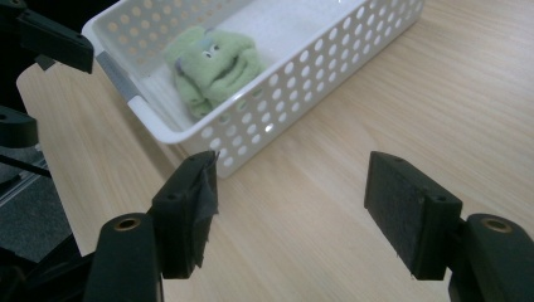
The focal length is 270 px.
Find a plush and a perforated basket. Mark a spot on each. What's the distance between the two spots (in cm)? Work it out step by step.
Plush: pixel (212, 57), depth: about 25.2 cm
Perforated basket: pixel (318, 37), depth: about 19.2 cm
Difference in the image plane: about 8.7 cm
Depth difference = 25.2 - 19.2 = 6.0 cm
Total distance = sqrt(difference in the image plane^2 + depth difference^2) = sqrt(8.7^2 + 6.0^2) = 10.6 cm
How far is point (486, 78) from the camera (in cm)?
23.4
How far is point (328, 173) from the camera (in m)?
0.225
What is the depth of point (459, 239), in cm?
6.6
